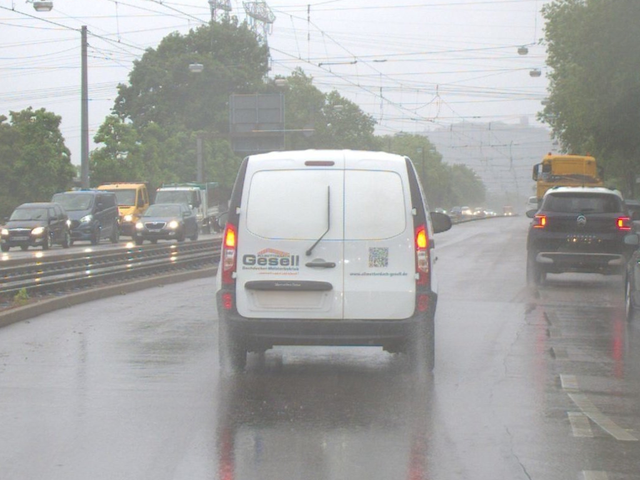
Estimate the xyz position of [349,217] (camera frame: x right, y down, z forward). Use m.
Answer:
(0.22, -0.17, 16.26)

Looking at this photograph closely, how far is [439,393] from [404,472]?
2.40 feet

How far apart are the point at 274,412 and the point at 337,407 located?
0.50 meters

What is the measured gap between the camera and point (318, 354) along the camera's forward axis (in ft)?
53.6

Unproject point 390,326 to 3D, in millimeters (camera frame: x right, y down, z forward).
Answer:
(537, 651, 16249)

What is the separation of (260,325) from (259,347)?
17 cm

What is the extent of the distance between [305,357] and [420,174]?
65.3 inches

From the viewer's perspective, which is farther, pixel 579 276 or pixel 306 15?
pixel 579 276

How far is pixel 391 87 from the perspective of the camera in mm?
16212

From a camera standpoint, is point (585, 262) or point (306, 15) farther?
point (585, 262)

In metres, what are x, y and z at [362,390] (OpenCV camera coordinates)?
(0.32, 1.13, 16.19)

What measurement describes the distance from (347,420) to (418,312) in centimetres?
97

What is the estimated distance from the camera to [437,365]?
52.8 feet

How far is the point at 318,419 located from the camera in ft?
53.2

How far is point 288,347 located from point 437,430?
4.25 feet

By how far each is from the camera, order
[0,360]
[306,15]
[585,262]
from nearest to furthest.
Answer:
[306,15], [0,360], [585,262]

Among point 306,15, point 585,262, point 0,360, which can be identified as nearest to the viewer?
point 306,15

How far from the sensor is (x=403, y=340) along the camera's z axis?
16280mm

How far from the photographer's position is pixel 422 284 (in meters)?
16.3

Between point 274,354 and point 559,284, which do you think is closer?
point 274,354

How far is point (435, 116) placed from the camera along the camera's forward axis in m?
16.2

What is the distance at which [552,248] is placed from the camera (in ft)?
111

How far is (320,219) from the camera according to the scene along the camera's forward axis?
16257mm
